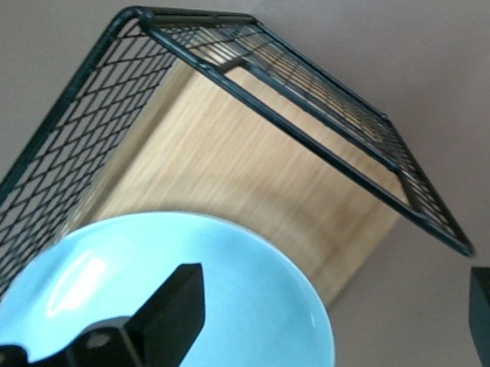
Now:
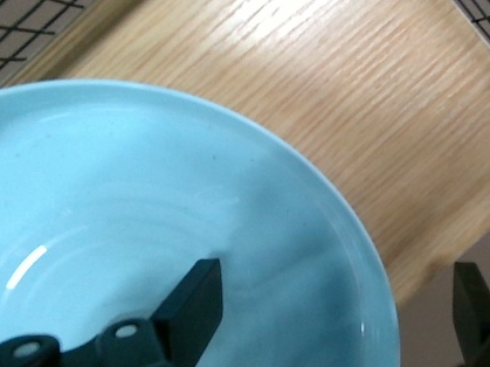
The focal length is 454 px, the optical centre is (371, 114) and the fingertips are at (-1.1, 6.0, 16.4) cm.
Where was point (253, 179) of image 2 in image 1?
[222, 241]
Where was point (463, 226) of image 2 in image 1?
[362, 242]
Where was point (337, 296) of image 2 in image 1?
[294, 308]
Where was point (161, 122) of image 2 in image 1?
[165, 223]
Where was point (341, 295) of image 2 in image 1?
[296, 307]
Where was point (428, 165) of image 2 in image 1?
[331, 211]
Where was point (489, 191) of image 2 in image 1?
[373, 219]
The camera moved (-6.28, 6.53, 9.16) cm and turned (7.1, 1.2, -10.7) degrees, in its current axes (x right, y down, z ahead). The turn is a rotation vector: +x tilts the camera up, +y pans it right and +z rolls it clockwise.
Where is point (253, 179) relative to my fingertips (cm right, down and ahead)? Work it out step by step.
Same point in image 1: (222, 241)
Lens distortion: small
Corrected for the turn = (222, 241) rotated by (-7.1, -1.2, 10.7) degrees = (178, 272)
Shift in y = 272 - 179 = 93 px
Pixels from centre = 272 - 114 = 158 px
Depth = (focal length * move down - pixels from centre * move ahead) / shift = (454 * 6.53 - 158 * 9.16) / 93 = (2964.62 - 1447.28) / 93 = 1517.34 / 93 = 16.3 cm
Right of the camera = (x - centre x) * depth / focal length = (253 - 371) * 16.3 / 454 = -4.2 cm
Down from the camera = (y - centre y) * depth / focal length = (179 - 114) * 16.3 / 454 = 2.3 cm
From the fingertips = (right, down, depth) - fingertips = (-4.2, 2.3, 16.3) - (-1.1, 6.0, 16.4) = (-3.1, -3.7, -0.1) cm
If I closed now, would that point be between the fingertips? no
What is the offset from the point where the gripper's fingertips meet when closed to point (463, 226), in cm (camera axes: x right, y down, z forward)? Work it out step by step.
Same point in image 1: (362, 242)
Lens distortion: small
Corrected for the turn = (362, 242) rotated by (-7.1, -1.2, 10.7) degrees = (322, 300)
Shift in x = 322 - 463 = -141 px
Pixels from centre = 322 - 371 = -49 px
Depth = (focal length * move right - pixels from centre * move ahead) / shift = (454 * (-6.28) - (-49) * 9.16) / (-141) = (-2851.12 - (-448.84)) / (-141) = -2402.28 / (-141) = 17.0 cm
Right of the camera = (x - centre x) * depth / focal length = (463 - 371) * 17.0 / 454 = 3.4 cm
Down from the camera = (y - centre y) * depth / focal length = (226 - 114) * 17.0 / 454 = 4.2 cm
From the fingertips = (right, down, depth) - fingertips = (3.4, 4.2, 17.0) - (-1.1, 6.0, 16.4) = (4.5, -1.8, 0.6) cm
If I closed now, would that point be between the fingertips? maybe
